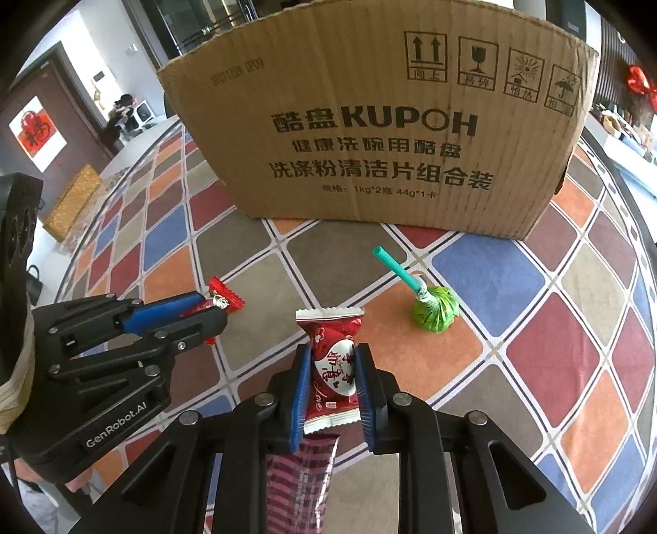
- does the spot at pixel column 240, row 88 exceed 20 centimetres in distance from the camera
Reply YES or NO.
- NO
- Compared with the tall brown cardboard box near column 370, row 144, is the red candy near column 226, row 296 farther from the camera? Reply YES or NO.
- YES
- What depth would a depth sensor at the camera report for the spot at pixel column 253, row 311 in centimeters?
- From the viewpoint of this photo, the spot at pixel column 253, row 311 is 16.8 centimetres away.
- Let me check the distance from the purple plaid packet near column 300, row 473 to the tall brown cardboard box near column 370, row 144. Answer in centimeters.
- The real-world distance between the purple plaid packet near column 300, row 473 and the tall brown cardboard box near column 370, row 144 is approximately 17.7 centimetres.
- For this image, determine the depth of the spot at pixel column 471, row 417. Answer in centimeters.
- Relative to the camera, the spot at pixel column 471, row 417 sits at a depth of 6.4 centimetres.
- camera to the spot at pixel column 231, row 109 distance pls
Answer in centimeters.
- From the viewpoint of this photo, the spot at pixel column 231, row 109 is 10.7 centimetres away.
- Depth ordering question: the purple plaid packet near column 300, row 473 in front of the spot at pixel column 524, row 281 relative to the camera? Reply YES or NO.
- YES
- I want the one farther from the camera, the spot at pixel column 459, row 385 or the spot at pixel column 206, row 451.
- Checking the spot at pixel column 459, row 385 against the spot at pixel column 206, row 451, the farther from the camera turns out to be the spot at pixel column 459, row 385.
